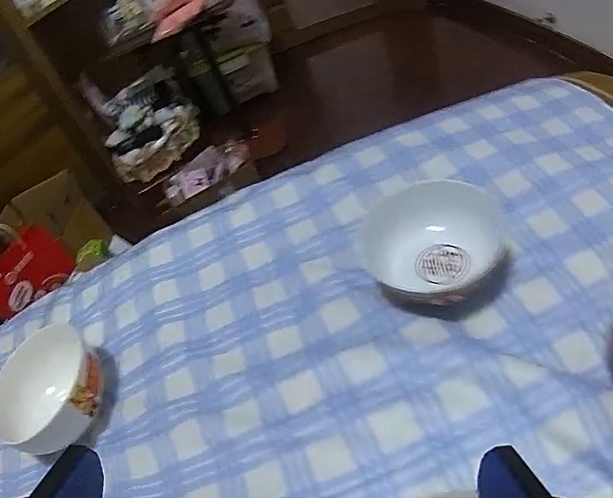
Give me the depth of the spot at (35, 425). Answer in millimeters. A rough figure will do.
The spot at (35, 425) sits about 391 mm away.
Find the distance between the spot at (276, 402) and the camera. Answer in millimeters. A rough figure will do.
It's about 333 mm away.
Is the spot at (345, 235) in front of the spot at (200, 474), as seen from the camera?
no
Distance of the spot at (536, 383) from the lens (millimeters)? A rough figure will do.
Approximately 272 mm.
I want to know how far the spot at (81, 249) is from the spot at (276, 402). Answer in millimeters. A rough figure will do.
Just about 972 mm.
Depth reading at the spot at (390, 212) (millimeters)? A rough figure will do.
Roughly 382 mm.
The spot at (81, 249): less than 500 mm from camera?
no
